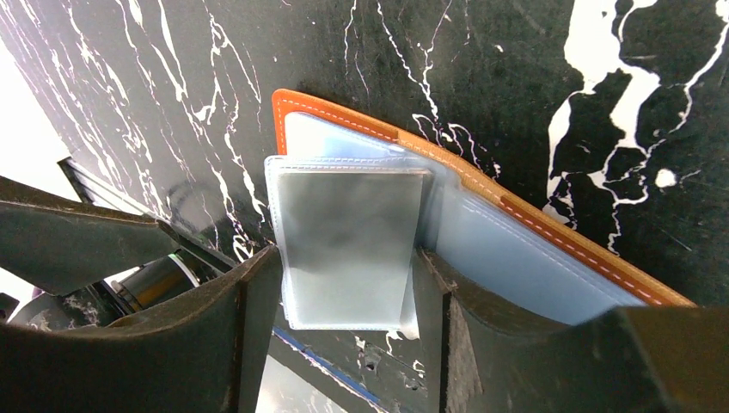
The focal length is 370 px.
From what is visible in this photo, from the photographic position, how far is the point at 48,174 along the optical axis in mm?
515

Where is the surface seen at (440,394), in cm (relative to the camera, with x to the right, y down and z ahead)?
(1.9, 4.7, 9.5)

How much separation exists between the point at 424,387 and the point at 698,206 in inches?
6.86

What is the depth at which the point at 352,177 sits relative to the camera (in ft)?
0.400

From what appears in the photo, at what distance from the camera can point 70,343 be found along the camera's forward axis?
43 millimetres

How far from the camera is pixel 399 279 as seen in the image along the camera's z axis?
147 millimetres

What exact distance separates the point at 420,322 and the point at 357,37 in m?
0.096

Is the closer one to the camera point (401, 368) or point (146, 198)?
point (401, 368)

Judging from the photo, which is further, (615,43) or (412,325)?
(412,325)

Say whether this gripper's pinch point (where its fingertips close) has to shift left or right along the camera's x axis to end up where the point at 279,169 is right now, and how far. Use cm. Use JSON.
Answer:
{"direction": "left", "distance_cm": 2.0}

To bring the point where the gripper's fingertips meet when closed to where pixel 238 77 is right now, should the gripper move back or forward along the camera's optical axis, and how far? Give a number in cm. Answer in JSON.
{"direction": "forward", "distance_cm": 2.3}

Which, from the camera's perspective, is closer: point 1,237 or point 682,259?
point 682,259

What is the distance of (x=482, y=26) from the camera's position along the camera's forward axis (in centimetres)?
9.6

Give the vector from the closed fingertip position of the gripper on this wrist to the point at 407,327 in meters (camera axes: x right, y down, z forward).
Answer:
(0.027, 0.034, 0.014)

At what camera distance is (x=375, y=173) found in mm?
121

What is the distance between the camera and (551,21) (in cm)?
8.7

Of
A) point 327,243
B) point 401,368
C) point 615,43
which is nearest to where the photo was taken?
point 615,43

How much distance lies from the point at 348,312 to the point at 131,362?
0.111 metres

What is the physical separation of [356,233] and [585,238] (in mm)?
72

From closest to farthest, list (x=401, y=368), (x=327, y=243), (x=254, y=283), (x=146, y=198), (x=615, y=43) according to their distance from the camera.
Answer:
1. (x=615, y=43)
2. (x=254, y=283)
3. (x=327, y=243)
4. (x=401, y=368)
5. (x=146, y=198)

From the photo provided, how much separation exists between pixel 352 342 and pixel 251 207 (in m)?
0.110

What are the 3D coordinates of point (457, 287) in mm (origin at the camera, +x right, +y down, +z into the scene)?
(24, 20, 97)

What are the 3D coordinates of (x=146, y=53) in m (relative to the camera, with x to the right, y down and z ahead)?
(-0.127, -0.091, 0.215)

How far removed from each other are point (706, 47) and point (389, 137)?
0.268 ft

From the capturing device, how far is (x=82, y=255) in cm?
15.5

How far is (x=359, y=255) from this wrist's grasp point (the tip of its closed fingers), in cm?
1.0

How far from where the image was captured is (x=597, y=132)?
9.2 cm
